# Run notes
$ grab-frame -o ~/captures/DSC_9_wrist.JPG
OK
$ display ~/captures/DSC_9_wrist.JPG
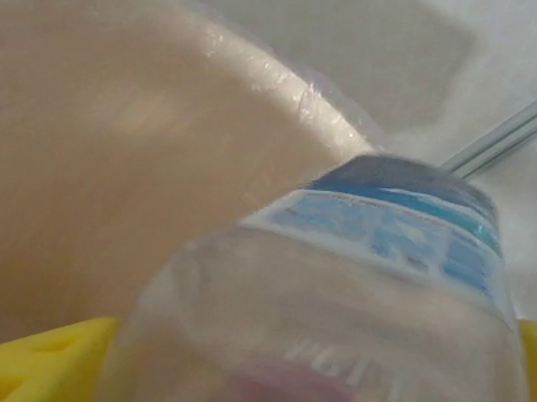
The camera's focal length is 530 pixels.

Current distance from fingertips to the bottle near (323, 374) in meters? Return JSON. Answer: {"value_m": 0.026}
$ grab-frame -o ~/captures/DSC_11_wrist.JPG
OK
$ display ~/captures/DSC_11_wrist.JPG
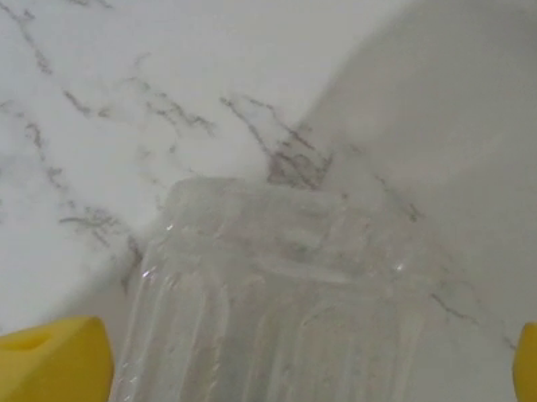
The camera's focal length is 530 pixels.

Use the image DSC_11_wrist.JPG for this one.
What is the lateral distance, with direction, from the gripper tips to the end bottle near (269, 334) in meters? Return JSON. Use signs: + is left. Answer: {"left_m": 0.012}
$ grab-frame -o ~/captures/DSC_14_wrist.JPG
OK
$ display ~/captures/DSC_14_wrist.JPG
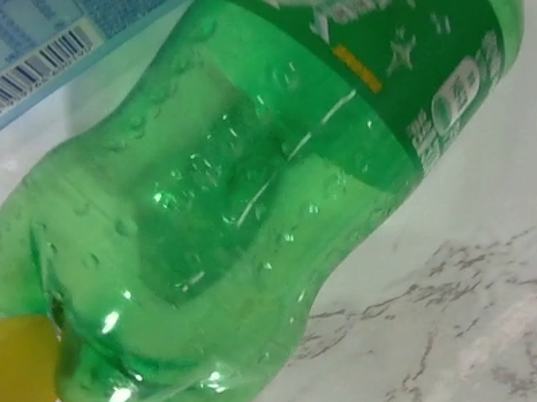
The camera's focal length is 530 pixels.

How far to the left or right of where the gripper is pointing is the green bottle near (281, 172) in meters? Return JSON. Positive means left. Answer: {"left_m": 0.005}
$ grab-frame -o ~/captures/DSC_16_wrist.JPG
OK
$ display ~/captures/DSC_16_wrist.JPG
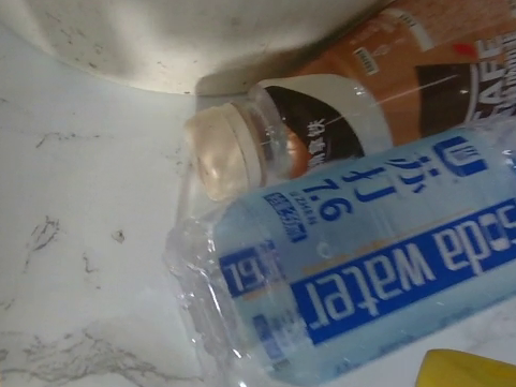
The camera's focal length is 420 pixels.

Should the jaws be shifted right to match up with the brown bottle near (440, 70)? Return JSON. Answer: {"value": true}
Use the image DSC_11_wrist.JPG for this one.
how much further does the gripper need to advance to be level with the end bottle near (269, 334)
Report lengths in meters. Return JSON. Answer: {"value_m": 0.040}
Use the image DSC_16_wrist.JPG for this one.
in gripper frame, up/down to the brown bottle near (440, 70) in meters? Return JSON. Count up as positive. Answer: {"up_m": 0.054}
